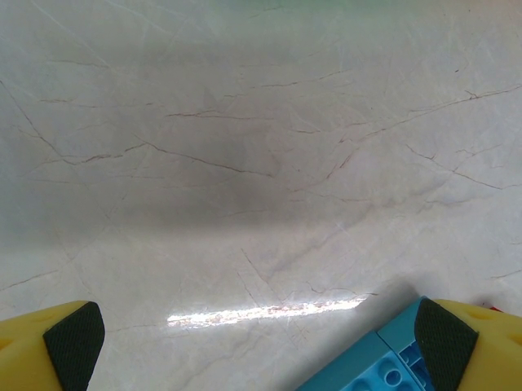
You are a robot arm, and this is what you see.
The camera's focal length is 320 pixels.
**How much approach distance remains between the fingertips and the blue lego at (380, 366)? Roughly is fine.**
3 centimeters

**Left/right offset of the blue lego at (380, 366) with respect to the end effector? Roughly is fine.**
6 centimeters to the right

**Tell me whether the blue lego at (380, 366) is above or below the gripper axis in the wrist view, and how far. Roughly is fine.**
7 centimeters down

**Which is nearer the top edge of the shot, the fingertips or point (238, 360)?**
the fingertips

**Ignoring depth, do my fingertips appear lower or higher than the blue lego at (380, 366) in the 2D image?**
higher

